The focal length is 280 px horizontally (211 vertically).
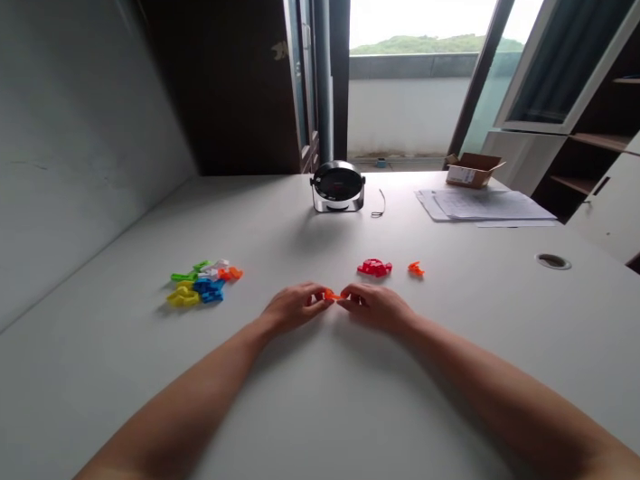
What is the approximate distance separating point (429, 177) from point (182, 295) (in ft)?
3.200

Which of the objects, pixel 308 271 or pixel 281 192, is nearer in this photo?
pixel 308 271

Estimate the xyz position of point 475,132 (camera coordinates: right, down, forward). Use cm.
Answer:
(112.7, -103.4, 200.7)

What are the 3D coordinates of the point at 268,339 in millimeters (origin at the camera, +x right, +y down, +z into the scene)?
(-78, 200, 433)

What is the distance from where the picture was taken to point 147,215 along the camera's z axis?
2.817ft

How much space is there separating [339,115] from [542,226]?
5.517 ft

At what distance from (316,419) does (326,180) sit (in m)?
0.652

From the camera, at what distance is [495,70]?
5.665 feet

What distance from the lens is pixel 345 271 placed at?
0.602 meters

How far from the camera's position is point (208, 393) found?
1.130ft

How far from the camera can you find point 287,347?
0.440 m

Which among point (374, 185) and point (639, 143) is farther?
point (639, 143)

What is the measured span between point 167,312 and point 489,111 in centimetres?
234.7

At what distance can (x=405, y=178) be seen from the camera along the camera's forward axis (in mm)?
1073

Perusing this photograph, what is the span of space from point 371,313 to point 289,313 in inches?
5.16

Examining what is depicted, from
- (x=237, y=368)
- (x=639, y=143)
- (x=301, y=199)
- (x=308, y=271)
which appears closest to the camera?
(x=237, y=368)

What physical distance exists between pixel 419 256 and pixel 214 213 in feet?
2.012

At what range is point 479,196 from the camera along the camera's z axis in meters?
0.906

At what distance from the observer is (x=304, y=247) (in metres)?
0.687

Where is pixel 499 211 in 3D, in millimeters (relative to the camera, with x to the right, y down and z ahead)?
(526, -111, 812)

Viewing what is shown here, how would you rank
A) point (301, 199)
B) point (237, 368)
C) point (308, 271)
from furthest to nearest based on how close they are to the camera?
point (301, 199) > point (308, 271) > point (237, 368)

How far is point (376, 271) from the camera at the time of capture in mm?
582
